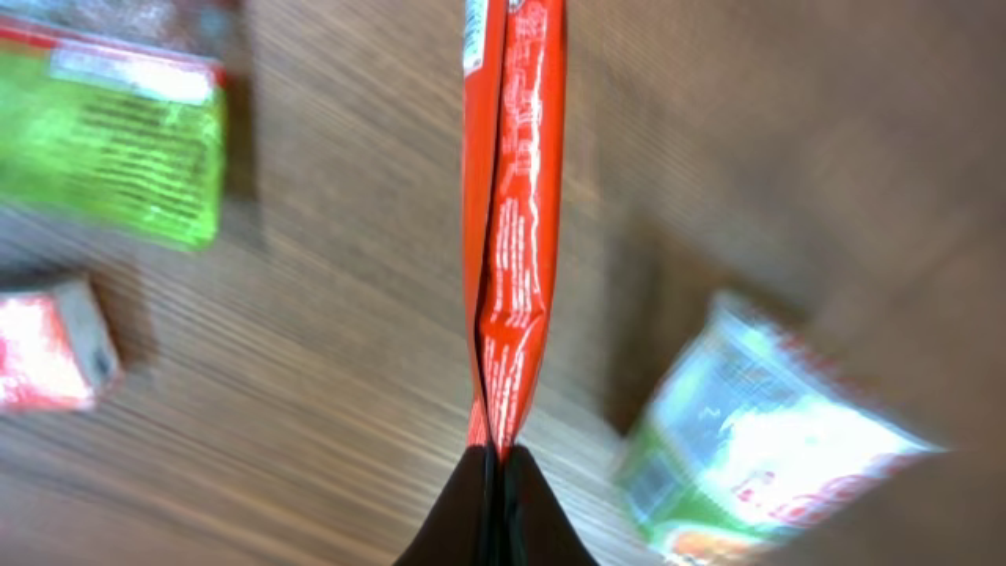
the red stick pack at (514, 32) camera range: 86 mm
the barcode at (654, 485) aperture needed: 17 mm
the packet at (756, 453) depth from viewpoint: 193 mm
